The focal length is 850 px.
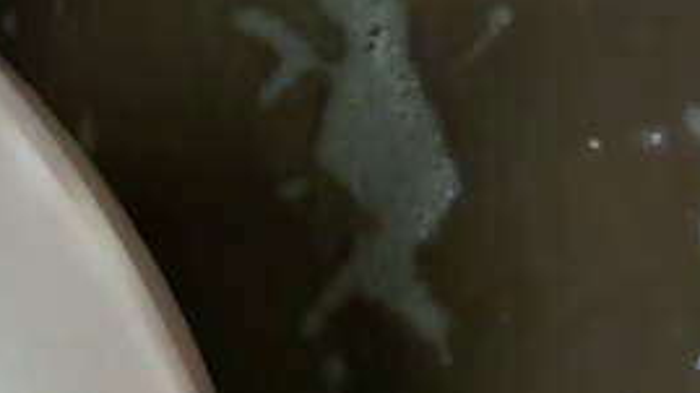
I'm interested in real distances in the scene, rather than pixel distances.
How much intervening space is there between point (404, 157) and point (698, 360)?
0.033 m

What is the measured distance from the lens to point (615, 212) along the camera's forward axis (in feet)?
0.265

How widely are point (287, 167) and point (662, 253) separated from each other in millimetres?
36

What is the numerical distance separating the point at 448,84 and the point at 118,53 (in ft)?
0.113

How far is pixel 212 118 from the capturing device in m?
0.088

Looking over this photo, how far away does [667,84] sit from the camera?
0.257 feet

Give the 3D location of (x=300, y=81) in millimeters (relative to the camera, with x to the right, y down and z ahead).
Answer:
(-5, -11, 85)

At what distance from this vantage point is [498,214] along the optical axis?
3.27 inches

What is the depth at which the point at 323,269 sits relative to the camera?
8.7 centimetres

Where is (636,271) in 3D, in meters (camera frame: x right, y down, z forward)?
(0.026, 0.007, 0.081)

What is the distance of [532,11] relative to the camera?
80mm

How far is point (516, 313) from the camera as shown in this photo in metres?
0.084

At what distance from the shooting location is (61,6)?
0.293 feet

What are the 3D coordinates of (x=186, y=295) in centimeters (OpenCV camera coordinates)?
(-1.8, 1.1, 9.1)

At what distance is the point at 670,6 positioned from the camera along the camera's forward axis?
3.05 inches
